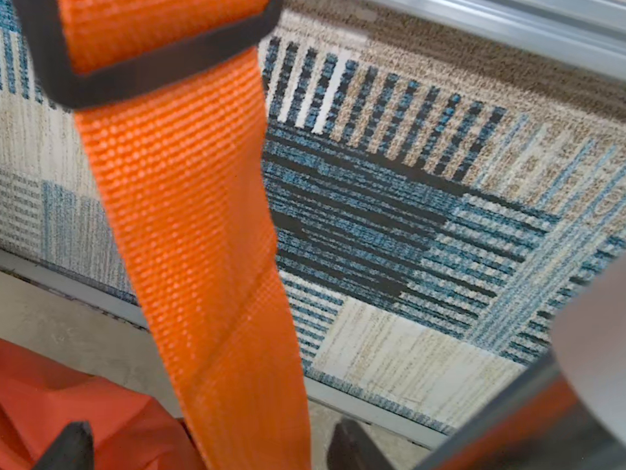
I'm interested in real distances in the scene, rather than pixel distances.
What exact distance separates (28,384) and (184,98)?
0.242m

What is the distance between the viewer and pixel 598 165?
35.1 centimetres

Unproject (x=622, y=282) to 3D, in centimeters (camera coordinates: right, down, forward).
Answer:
(4.0, 0.6, 7.1)

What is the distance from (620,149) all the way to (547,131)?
45mm

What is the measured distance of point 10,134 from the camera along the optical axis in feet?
1.278

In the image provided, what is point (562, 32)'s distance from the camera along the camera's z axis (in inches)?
9.87

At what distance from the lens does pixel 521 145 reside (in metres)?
0.349

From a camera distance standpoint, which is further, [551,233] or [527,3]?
[551,233]

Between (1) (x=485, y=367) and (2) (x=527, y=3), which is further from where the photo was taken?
(1) (x=485, y=367)

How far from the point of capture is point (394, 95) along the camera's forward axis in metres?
0.336

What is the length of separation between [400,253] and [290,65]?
18.4 cm

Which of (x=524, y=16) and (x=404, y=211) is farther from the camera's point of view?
(x=404, y=211)

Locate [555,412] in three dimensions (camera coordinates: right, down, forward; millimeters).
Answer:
(36, 25, 81)

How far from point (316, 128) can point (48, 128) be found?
0.866 ft

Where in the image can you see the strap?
(182, 222)

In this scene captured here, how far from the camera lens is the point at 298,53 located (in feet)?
1.063

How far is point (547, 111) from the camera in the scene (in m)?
0.333

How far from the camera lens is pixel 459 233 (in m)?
0.397
